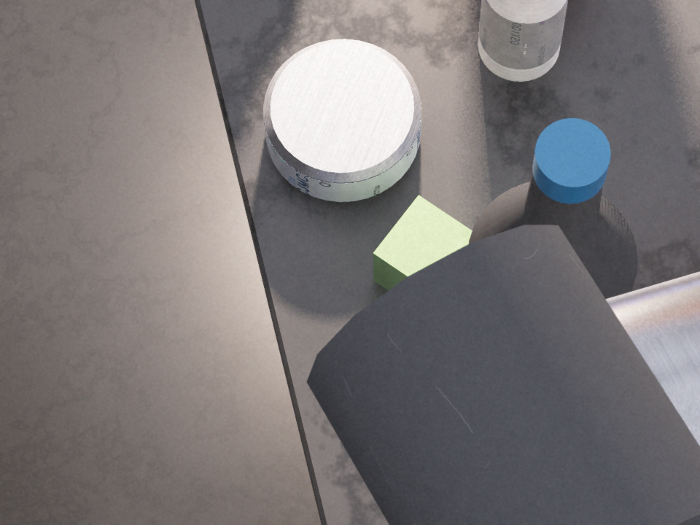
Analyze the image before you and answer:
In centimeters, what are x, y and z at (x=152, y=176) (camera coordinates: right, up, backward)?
(-17.2, 7.4, -190.3)

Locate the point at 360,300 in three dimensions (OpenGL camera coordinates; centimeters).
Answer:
(0.6, -2.0, -117.1)

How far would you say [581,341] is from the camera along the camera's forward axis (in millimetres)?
683

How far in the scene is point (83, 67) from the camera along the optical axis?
194.2 centimetres

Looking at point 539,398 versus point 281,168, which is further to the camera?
point 281,168

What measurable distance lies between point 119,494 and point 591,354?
3.809 feet

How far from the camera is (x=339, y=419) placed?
710 millimetres

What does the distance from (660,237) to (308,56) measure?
0.21 metres

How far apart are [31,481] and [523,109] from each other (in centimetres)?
74.3

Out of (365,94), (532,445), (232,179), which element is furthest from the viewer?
(232,179)

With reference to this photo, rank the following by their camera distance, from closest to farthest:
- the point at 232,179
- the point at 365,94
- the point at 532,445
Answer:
the point at 532,445 < the point at 365,94 < the point at 232,179

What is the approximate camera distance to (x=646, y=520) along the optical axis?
0.66 metres

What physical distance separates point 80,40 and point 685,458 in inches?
52.94

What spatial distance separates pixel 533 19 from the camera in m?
1.15

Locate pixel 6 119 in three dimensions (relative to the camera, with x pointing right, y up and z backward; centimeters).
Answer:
(-30.1, 12.6, -192.5)

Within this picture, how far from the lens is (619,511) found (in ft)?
2.15

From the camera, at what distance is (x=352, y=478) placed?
1.14 metres

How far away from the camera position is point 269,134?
1172 mm

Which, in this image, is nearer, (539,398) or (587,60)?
(539,398)

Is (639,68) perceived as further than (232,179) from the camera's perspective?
No

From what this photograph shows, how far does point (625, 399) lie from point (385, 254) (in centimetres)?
46.7

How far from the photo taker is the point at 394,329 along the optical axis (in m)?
0.68

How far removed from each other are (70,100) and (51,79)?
0.090ft
